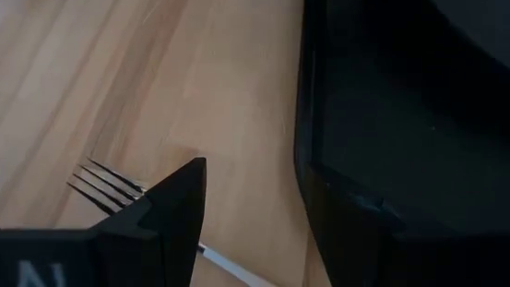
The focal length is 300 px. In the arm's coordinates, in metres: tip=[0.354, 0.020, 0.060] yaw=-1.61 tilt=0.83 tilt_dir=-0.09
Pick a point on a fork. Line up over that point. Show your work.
Fork: pixel (214, 255)
Where the gripper would land: (244, 212)
Offset right in the picture ≈ -0.016 m
Offset up in the picture ≈ -0.023 m
Picture right, in the arm's axes = (cos(yaw), sin(yaw)) = (cos(-1.61), sin(-1.61)) = (-0.039, -0.999)
Picture up, in the arm's axes = (-sin(yaw), cos(yaw)) = (0.999, -0.039)
Move = offset right × picture right + offset up × picture up = -0.016 × (-0.039, -0.999) + (-0.023) × (0.999, -0.039) = (-0.022, 0.017) m
Target = tip + move = (0.354, 0.020) + (-0.022, 0.017) = (0.332, 0.037) m
Length of the move = √((-0.022)² + 0.017²) = 0.028 m
Already lined up (within 0.02 m)? 0.028 ≥ 0.02, so no
